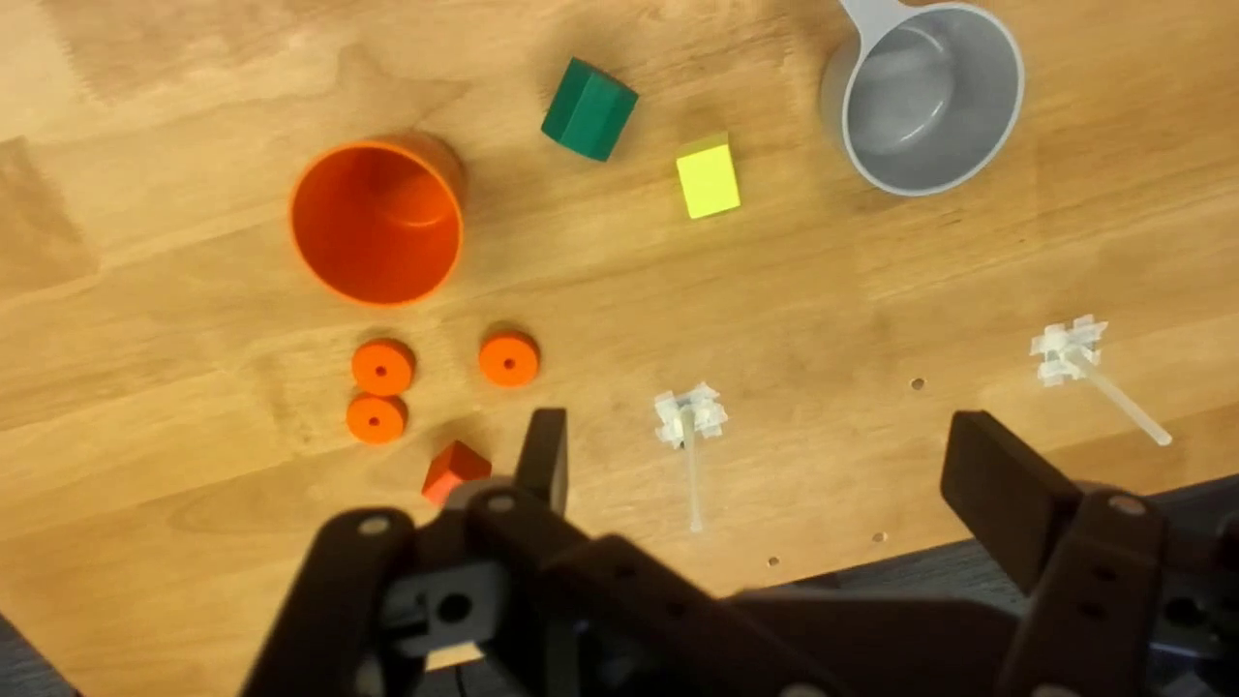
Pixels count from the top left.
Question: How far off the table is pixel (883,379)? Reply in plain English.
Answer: Its height is 0.0 inches.

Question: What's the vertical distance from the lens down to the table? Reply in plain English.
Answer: The camera is at 15.7 inches.

